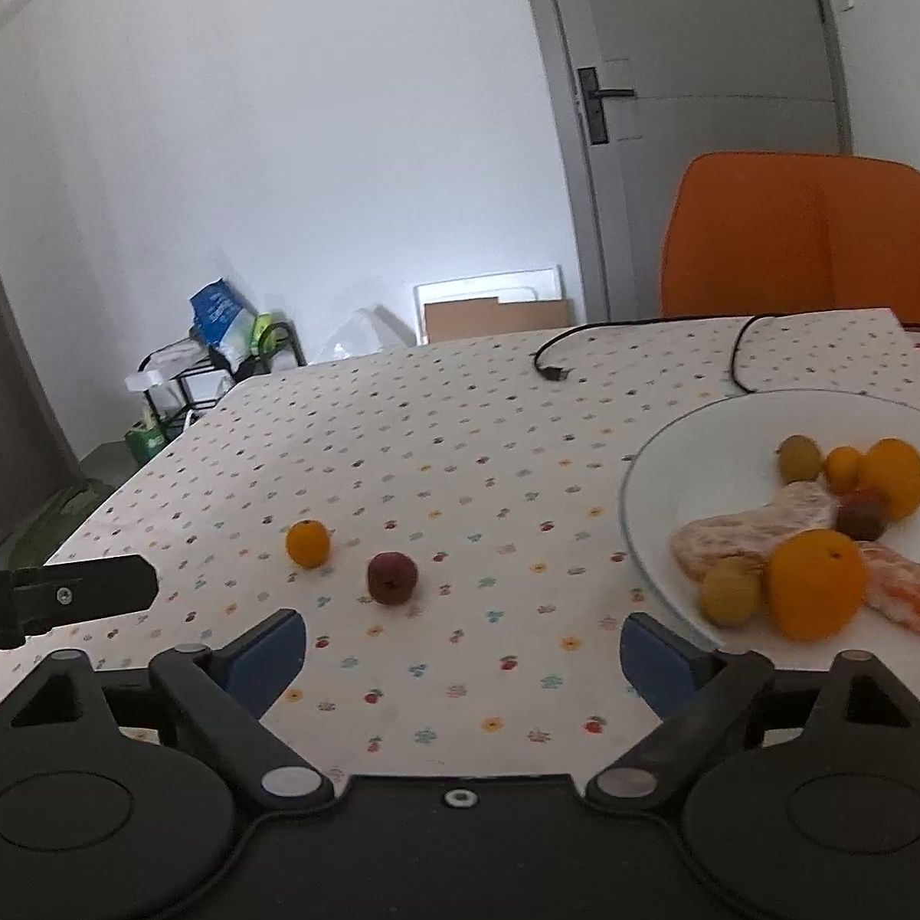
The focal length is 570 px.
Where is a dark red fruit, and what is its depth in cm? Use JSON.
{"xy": [393, 578], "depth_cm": 25.7}
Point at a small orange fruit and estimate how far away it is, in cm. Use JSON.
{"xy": [307, 544], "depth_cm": 29.5}
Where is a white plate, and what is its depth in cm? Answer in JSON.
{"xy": [690, 443], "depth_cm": 27.1}
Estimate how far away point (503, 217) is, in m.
1.571
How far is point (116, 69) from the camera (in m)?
1.417
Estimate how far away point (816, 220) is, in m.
0.571
